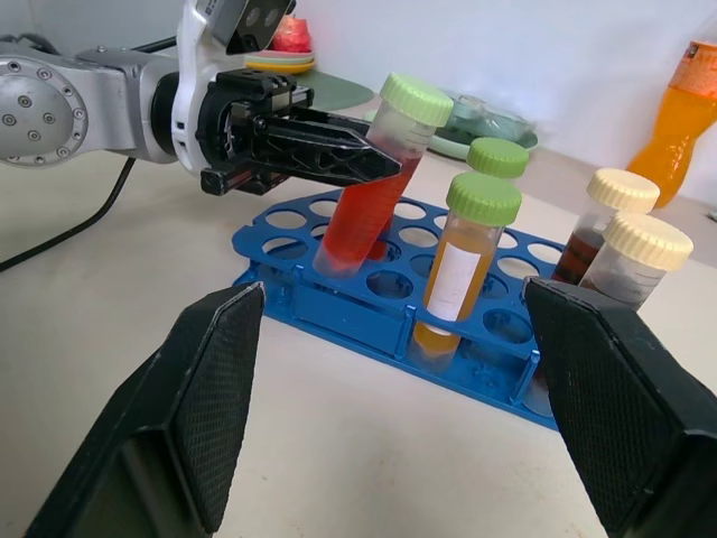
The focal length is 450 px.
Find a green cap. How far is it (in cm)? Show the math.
Pixel: (415, 98)
Endpoints: (384, 83), (449, 116)
Size in the image = sqrt((449 - 384)^2 + (116 - 83)^2) = 73 px
Actual size: about 3.3 cm
Depth = focal length * actual size / size in the image = 450 * 3.3 / 73 = 20.3 cm
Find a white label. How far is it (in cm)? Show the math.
Pixel: (459, 263)
Endpoints: (436, 278), (468, 289)
Size in the image = sqrt((468 - 436)^2 + (289 - 278)^2) = 34 px
Actual size: about 1.6 cm
Depth = focal length * actual size / size in the image = 450 * 1.6 / 34 = 21.2 cm
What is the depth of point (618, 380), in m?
0.066
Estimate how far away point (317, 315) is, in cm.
26.4
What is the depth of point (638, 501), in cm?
6.3
